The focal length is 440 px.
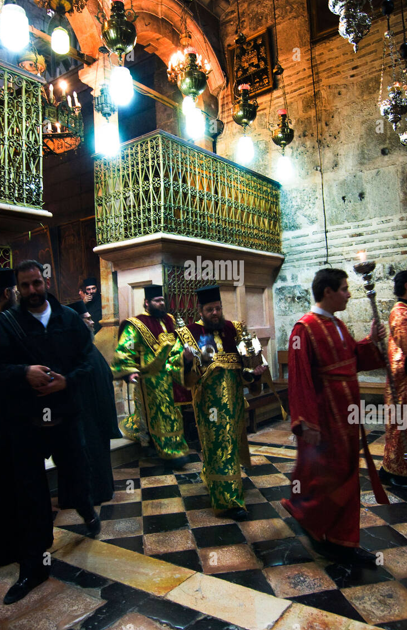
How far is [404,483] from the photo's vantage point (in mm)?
3953

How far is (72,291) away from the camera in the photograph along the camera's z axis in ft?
36.0

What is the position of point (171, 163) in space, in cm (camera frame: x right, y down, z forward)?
(-49, -231, 654)

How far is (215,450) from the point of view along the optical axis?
3585 millimetres

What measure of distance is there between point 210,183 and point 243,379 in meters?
4.66

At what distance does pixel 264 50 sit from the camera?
29.0 ft

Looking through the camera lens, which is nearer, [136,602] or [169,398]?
[136,602]

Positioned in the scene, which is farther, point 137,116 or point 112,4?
point 137,116

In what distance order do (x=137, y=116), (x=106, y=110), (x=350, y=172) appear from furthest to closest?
(x=137, y=116), (x=350, y=172), (x=106, y=110)

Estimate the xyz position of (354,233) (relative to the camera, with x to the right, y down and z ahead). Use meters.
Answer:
(2.75, -1.49, 7.82)

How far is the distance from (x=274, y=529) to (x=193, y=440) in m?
2.71

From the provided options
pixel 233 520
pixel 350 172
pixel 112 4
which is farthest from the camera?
pixel 350 172

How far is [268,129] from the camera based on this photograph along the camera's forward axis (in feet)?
29.4

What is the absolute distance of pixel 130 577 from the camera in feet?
8.84

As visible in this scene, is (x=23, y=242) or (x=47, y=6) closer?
(x=47, y=6)

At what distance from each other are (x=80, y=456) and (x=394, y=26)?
848 cm

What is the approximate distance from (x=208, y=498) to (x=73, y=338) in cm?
198

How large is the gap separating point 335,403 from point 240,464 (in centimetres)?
128

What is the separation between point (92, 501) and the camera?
10.5 feet

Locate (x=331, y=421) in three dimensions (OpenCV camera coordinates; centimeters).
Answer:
(82, 68, 280)

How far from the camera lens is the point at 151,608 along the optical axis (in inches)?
92.1

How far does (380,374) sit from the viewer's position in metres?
7.51

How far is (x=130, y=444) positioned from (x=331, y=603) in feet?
11.3
